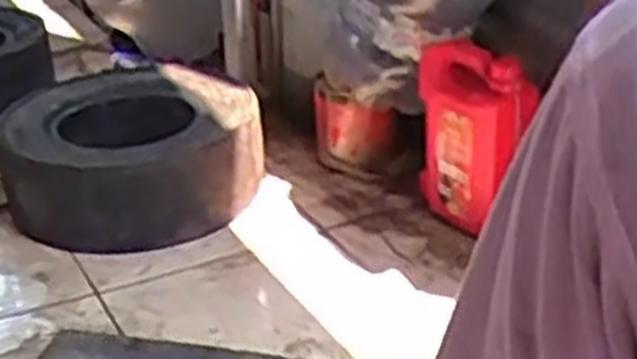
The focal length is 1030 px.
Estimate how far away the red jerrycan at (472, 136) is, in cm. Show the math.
Edge pixels: (470, 40), (470, 234)
True size ≈ 31.1 cm
Size in pixels = 234 − 40 = 194 px
Depth = focal length × true size / size in pixels = 1030 × 31.1 / 194 = 165.1 cm
